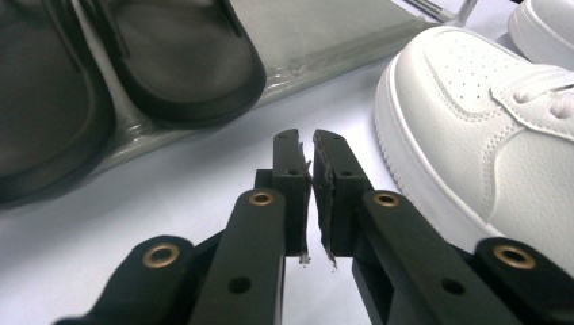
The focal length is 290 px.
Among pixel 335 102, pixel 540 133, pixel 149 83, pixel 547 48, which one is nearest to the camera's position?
pixel 540 133

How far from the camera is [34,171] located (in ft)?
0.426

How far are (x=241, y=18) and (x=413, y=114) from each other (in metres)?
0.194

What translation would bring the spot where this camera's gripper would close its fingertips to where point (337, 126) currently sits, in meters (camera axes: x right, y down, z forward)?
(0.031, -0.021, 0.103)

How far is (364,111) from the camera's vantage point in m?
0.222

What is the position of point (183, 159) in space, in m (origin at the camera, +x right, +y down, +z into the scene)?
(-0.065, -0.002, 0.183)

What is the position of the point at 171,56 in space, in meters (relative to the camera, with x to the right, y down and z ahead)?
(-0.075, -0.069, 0.189)

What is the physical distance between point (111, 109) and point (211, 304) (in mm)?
156

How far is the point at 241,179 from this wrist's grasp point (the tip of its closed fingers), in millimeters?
78

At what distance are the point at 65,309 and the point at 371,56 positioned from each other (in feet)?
0.879

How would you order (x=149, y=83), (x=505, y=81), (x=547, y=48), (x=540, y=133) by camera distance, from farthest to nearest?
(x=547, y=48) → (x=149, y=83) → (x=505, y=81) → (x=540, y=133)

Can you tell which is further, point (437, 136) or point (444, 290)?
point (437, 136)

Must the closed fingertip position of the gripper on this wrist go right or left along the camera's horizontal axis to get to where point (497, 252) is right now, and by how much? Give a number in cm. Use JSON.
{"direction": "right", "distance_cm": 3.9}

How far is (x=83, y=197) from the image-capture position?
16.2 centimetres

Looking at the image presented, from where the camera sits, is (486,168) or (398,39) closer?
(486,168)

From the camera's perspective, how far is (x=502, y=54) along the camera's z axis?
16.8 centimetres

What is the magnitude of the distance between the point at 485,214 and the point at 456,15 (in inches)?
10.21

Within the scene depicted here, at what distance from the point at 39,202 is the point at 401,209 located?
0.184 metres

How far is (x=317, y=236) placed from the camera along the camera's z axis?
16.1 cm

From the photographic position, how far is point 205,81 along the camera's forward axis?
17.4 cm

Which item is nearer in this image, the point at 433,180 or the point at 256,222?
the point at 256,222

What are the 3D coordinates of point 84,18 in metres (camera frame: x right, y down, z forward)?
(-0.171, -0.122, 0.246)

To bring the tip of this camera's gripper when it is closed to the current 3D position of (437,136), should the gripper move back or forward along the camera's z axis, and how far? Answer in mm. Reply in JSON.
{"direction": "forward", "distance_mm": 49}

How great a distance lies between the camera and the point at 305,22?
0.284 metres

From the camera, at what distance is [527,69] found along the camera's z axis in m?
0.149

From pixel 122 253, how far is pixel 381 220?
0.440 feet

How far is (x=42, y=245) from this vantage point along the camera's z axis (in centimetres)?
14.5
